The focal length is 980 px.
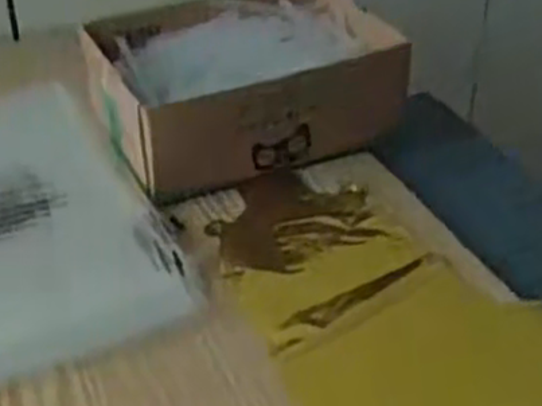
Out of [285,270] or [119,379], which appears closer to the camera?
[119,379]

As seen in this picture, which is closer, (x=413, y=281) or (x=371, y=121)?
(x=413, y=281)

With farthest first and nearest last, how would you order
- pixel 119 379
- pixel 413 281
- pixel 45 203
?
pixel 45 203
pixel 413 281
pixel 119 379

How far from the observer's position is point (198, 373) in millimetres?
491

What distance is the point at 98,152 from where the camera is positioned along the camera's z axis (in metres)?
0.628

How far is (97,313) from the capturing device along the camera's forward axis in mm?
524

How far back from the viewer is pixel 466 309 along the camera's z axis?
1.720 feet

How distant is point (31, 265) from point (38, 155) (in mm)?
101

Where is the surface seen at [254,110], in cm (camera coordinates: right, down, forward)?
(-1.0, -5.8, 61.6)

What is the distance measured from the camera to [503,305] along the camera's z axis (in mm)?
524

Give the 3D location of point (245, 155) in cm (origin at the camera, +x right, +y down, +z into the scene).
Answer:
(-1.6, -3.0, 61.7)

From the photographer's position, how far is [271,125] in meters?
0.617

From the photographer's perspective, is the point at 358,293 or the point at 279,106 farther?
the point at 279,106

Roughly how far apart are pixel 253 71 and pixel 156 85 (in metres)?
0.063

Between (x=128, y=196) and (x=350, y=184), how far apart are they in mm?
139

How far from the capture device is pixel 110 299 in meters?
0.531

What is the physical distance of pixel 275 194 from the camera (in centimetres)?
61.1

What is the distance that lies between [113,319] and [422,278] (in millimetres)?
169

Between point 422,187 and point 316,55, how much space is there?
0.368 ft

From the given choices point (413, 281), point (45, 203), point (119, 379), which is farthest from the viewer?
point (45, 203)

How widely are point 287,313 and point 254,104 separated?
0.153 metres

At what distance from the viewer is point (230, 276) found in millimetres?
545

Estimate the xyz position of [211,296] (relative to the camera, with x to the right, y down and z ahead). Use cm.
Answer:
(-3.2, 5.1, 53.2)
